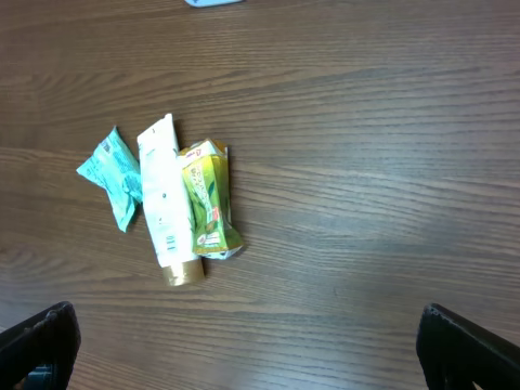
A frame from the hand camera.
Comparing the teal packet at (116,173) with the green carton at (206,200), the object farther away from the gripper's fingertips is the teal packet.
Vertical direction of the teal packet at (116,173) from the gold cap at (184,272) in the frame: up
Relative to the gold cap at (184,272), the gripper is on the right.
